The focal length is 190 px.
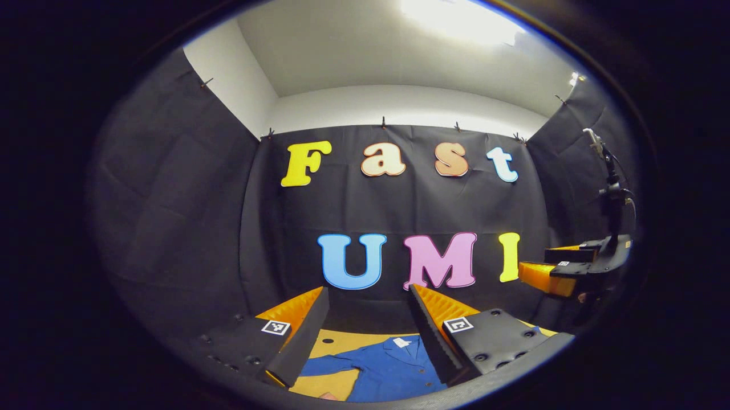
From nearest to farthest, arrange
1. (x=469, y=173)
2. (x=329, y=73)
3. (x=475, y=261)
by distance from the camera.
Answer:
(x=475, y=261)
(x=469, y=173)
(x=329, y=73)

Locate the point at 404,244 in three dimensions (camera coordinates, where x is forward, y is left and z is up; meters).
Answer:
(0.825, -0.189, -0.186)

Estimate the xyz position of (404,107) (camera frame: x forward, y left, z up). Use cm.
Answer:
(168.9, -43.9, 127.5)

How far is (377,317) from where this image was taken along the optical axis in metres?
0.745

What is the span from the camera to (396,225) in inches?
33.85

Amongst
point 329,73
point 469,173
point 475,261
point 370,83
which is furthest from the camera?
point 370,83

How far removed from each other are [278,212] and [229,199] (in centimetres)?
30.3

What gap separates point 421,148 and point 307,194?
0.713 m

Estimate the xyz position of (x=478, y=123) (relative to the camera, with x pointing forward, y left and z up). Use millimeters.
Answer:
(1508, -1260, 1066)

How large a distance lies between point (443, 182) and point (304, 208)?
2.439 ft

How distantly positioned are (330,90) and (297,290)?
7.827 feet

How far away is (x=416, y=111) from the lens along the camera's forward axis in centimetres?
164.7

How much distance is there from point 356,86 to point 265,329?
2570mm

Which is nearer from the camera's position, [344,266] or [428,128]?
[344,266]

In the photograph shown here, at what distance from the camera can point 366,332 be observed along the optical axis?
736 mm

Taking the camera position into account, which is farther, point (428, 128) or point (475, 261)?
point (428, 128)

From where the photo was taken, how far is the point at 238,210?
2.848 ft

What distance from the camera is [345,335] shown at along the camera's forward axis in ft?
2.379

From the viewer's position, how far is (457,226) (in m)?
0.809

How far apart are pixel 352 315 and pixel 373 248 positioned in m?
0.410

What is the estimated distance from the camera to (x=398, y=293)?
761 millimetres

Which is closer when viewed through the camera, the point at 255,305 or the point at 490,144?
the point at 255,305

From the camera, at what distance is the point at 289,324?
7.3 cm
